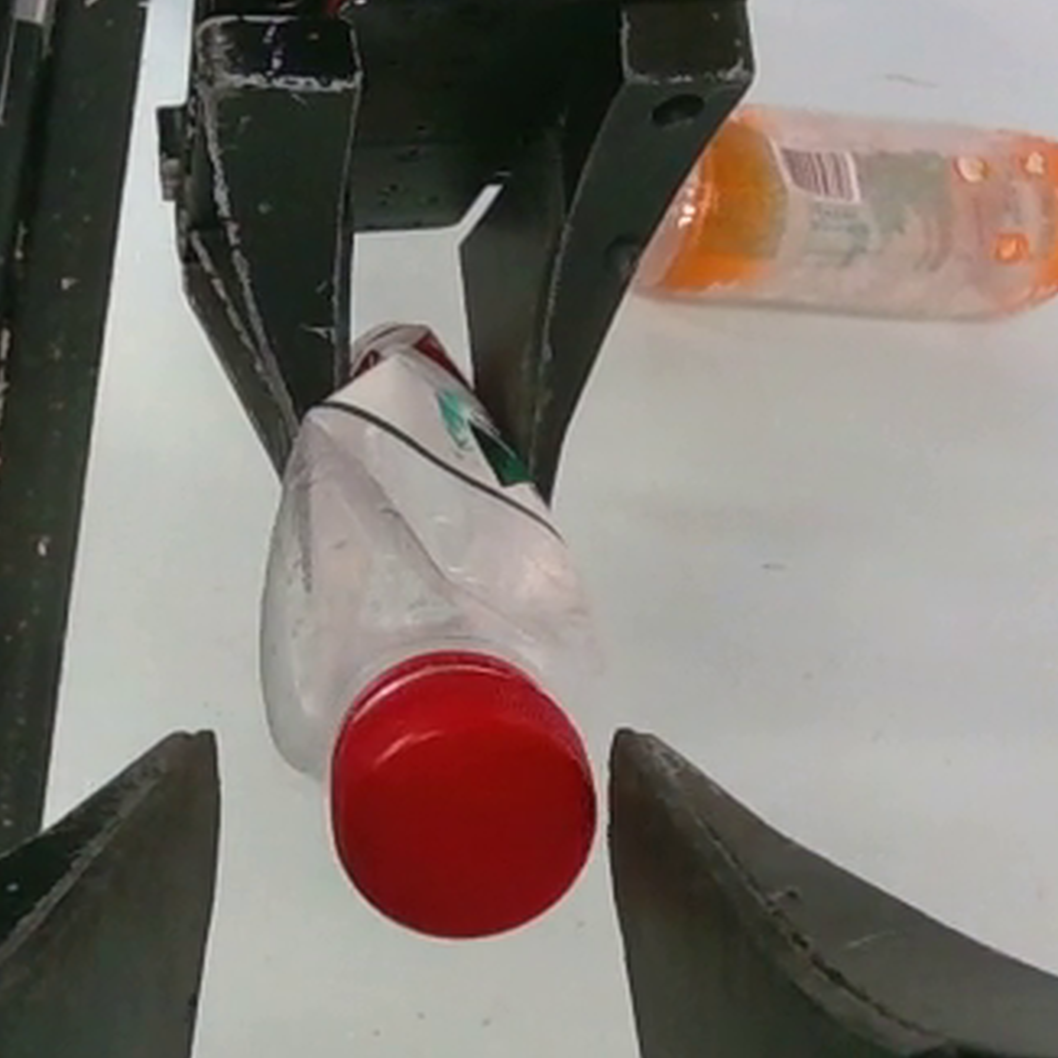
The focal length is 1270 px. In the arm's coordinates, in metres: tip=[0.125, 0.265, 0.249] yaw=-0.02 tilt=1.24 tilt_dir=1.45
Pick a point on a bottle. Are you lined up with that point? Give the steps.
Bottle: at (423, 602)
Spot straight below the gripper: (410, 754)
Offset right in the image ≈ 0.009 m
Offset up in the image ≈ 0.029 m
Image right, in the arm's axes = (cos(yaw), sin(yaw)) = (cos(-0.02), sin(-0.02)) = (1.000, -0.020)
Image up, in the arm's axes = (-sin(yaw), cos(yaw)) = (0.020, 1.000)
Move = offset right · image right + offset up · image up = 0.009 · (1.000, -0.020) + 0.029 · (0.020, 1.000) = (0.010, 0.029) m
Goal = tip + move = (0.125, 0.265) + (0.010, 0.029) = (0.135, 0.294) m
Length of the move = √(0.010² + 0.029²) = 0.031 m
Lined up (within 0.02 m)? 0.031 ≥ 0.02, so no
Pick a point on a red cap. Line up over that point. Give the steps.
Red cap: at (465, 806)
Spot straight below the gripper: (410, 754)
Offset right in the image ≈ 0.005 m
Offset up in the image ≈ -0.007 m
Image right, in the arm's axes = (cos(yaw), sin(yaw)) = (cos(-0.02), sin(-0.02)) = (1.000, -0.020)
Image up, in the arm's axes = (-sin(yaw), cos(yaw)) = (0.020, 1.000)
Move = offset right · image right + offset up · image up = 0.005 · (1.000, -0.020) + (-0.007) · (0.020, 1.000) = (0.005, -0.007) m
Goal = tip + move = (0.125, 0.265) + (0.005, -0.007) = (0.130, 0.258) m
Length of the move = √(0.005² + (-0.007)²) = 0.009 m
Lined up to begin with (within 0.02 m)? 0.009 < 0.02, so yes
